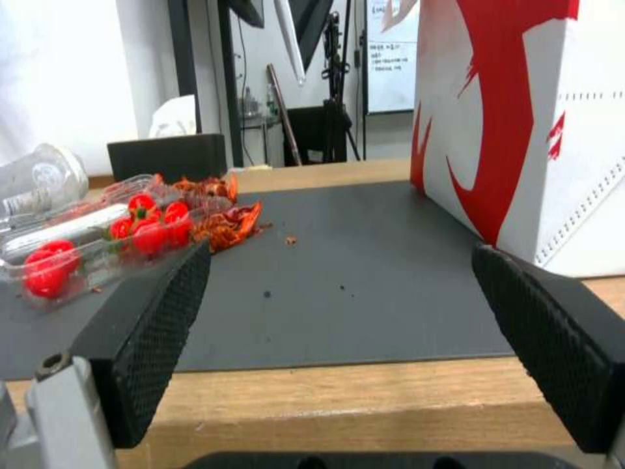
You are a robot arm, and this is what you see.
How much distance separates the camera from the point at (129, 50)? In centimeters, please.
76.8 centimeters.
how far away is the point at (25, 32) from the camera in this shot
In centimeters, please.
72.0 centimeters.
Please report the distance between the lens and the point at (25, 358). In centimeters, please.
21.4 centimeters.
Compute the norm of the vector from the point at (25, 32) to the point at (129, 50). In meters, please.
0.219 meters.
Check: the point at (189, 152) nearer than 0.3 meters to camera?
Nope.
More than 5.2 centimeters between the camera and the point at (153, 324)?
Yep.
